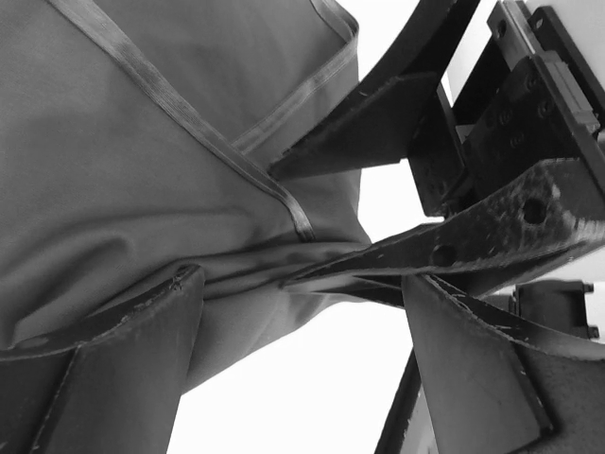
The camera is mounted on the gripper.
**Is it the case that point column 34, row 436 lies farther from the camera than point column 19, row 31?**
no

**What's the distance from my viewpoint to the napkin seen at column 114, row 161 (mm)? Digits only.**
133

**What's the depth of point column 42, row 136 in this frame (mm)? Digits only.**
114

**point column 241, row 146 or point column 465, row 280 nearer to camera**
point column 465, row 280

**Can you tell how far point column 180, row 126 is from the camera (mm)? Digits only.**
157

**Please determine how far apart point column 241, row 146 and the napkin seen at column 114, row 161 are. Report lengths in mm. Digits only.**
68

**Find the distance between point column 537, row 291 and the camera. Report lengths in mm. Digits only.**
422

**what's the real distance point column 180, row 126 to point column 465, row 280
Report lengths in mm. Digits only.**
134

